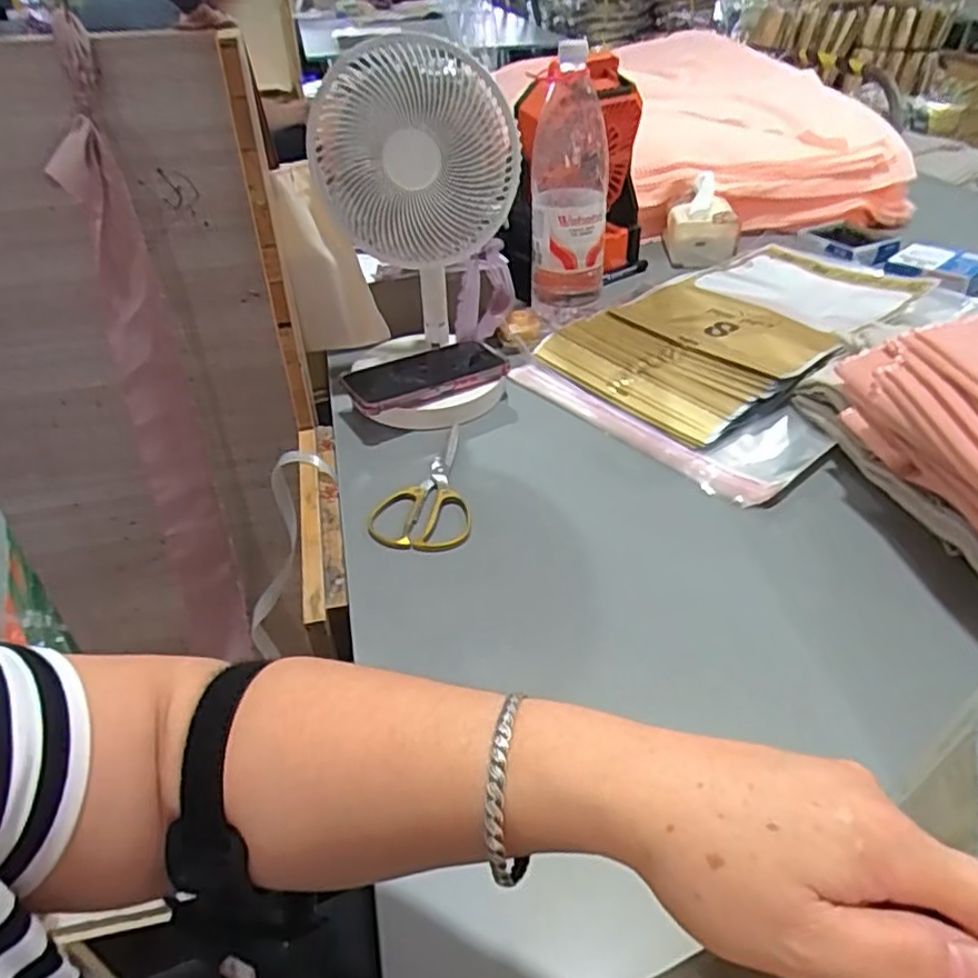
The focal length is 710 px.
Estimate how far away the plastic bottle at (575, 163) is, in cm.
87.5
